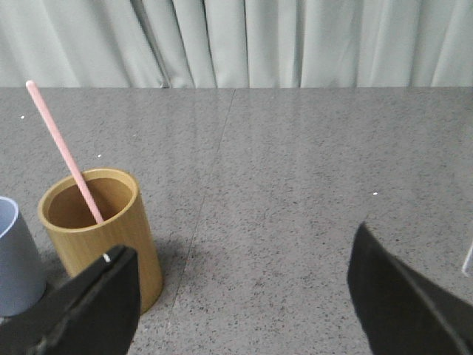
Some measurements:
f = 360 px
[request] Viewed in portrait after a clockwise quarter-turn, does the bamboo cup lie toward the top or bottom?
[reply] top
[request] Were the bamboo cup moved across to the gripper's other side, would it appear left of the gripper in the image?
[reply] no
